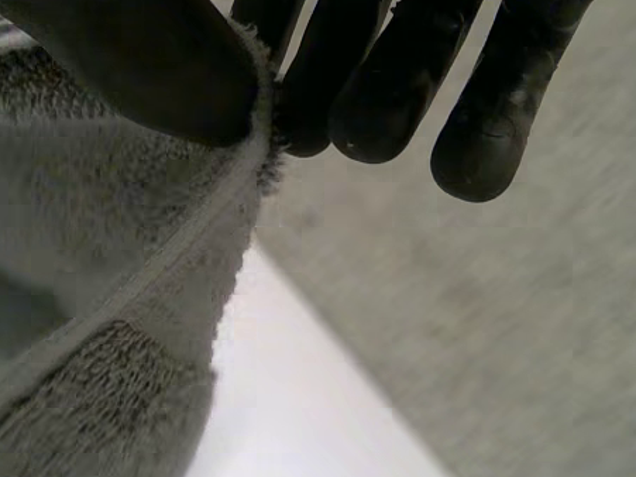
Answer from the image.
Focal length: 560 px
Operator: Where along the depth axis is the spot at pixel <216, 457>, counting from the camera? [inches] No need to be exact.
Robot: About 16 inches
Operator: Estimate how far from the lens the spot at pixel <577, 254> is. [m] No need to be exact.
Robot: About 0.61 metres
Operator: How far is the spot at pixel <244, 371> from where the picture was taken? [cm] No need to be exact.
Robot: About 51 centimetres
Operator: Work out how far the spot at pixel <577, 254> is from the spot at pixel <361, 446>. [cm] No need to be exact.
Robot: About 31 centimetres
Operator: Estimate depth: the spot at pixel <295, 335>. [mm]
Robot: About 638 millimetres
